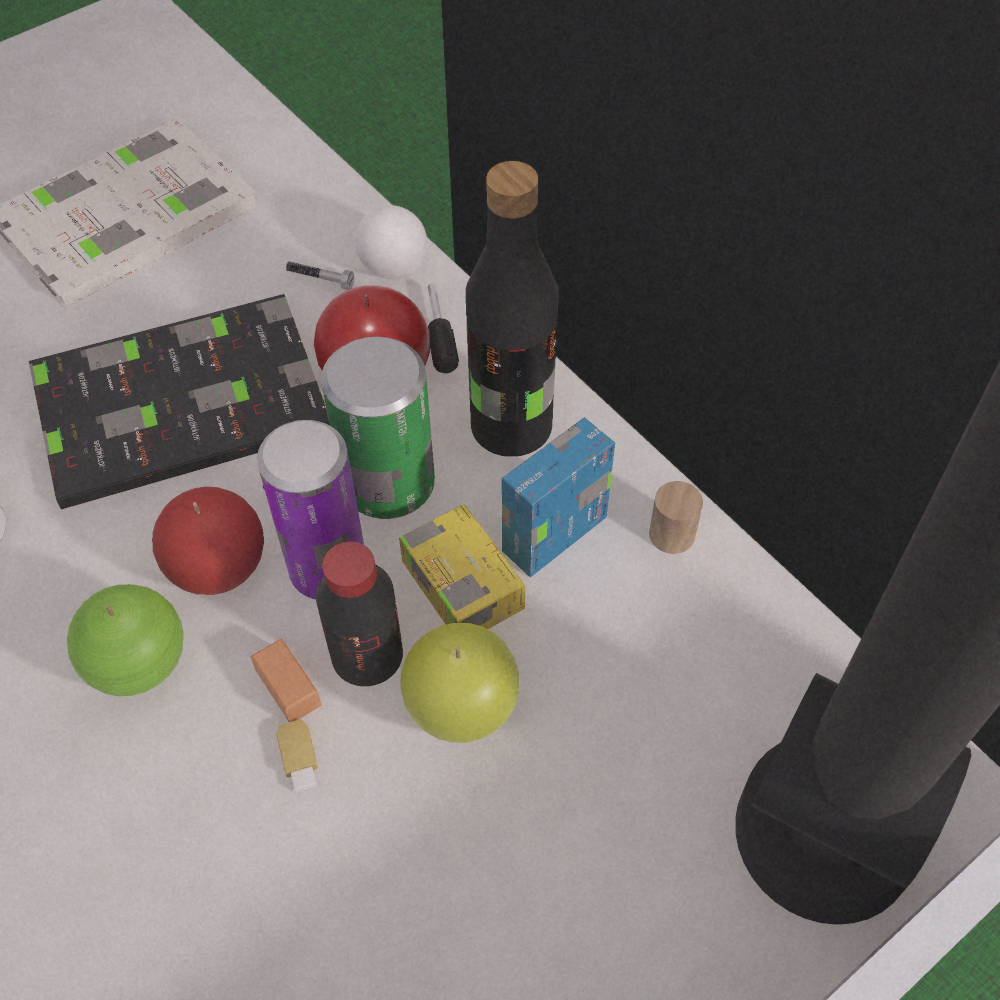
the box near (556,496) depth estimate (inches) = 30.6
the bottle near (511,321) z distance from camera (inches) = 30.5
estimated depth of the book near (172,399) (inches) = 35.7
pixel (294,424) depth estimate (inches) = 29.0
